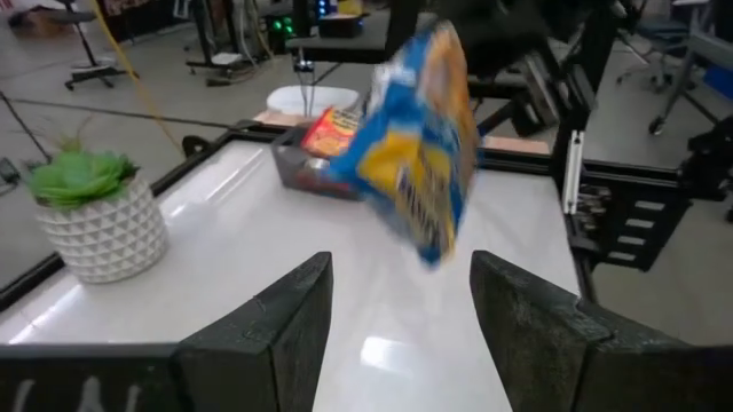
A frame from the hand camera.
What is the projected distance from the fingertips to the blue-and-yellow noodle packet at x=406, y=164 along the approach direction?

8.9 cm

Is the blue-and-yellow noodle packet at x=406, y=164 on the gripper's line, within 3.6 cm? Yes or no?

yes

